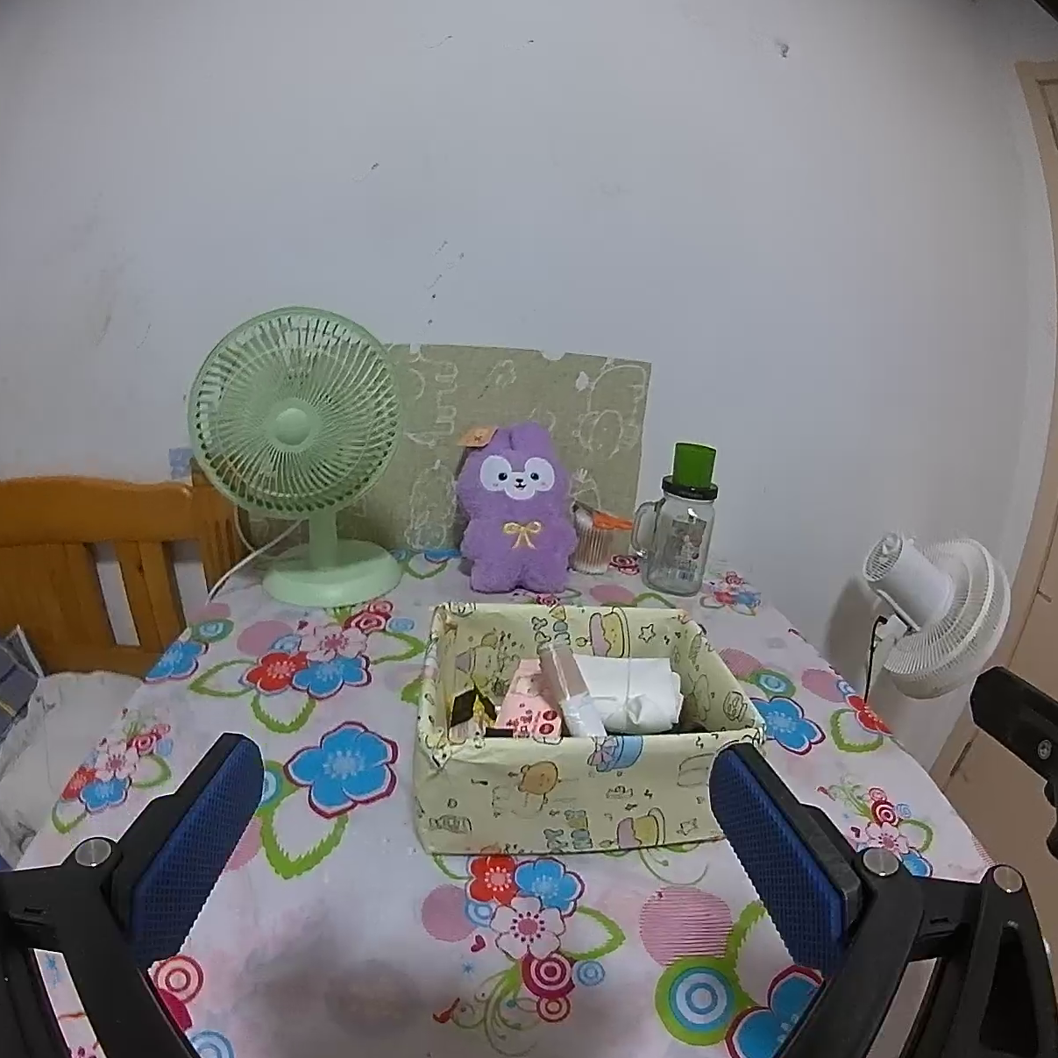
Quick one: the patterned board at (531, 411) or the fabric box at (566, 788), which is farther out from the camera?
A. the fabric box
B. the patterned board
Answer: B
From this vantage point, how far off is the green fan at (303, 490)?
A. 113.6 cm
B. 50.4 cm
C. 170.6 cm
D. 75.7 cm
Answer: B
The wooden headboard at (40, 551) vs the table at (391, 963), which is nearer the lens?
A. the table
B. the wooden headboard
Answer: A
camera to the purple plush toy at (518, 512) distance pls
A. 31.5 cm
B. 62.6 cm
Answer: B
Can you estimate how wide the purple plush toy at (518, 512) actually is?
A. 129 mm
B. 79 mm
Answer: A
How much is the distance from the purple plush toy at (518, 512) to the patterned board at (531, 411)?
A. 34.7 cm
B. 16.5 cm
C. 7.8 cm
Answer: B
